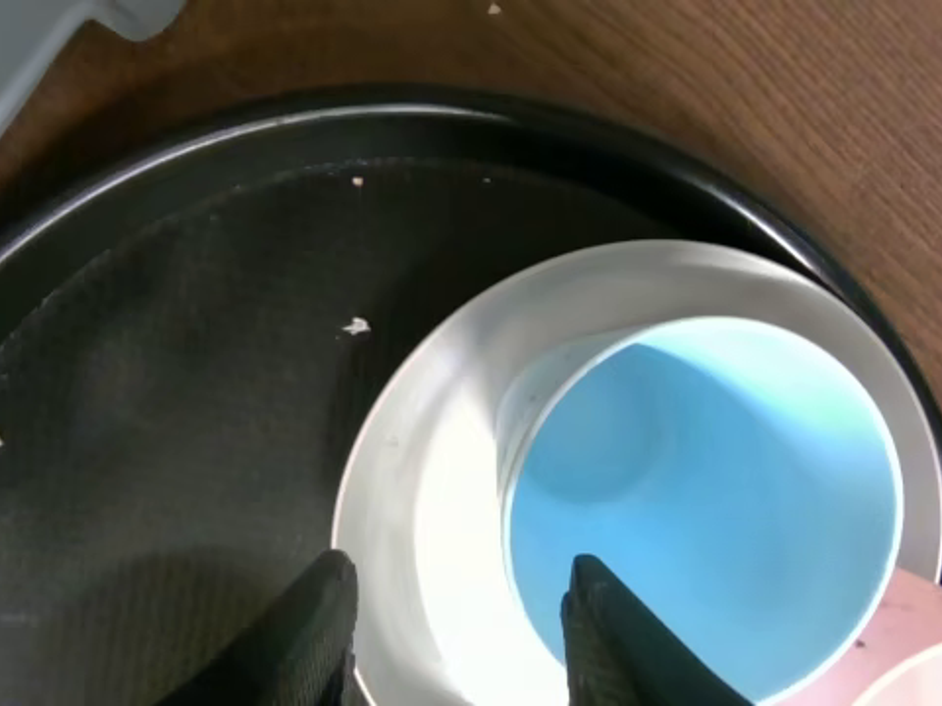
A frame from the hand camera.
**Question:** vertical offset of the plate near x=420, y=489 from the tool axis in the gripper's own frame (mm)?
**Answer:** 50 down

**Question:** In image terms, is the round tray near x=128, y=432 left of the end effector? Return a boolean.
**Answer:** true

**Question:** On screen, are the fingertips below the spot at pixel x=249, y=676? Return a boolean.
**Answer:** false

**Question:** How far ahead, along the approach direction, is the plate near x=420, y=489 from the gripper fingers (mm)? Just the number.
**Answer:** 91

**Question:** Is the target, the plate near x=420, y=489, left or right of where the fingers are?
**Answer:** left

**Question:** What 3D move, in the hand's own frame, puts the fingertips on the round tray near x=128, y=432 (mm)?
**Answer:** 100 to the left, 32 down and 93 forward

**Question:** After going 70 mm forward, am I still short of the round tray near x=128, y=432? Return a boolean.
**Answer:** true

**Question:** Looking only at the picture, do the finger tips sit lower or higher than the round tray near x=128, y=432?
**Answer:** lower

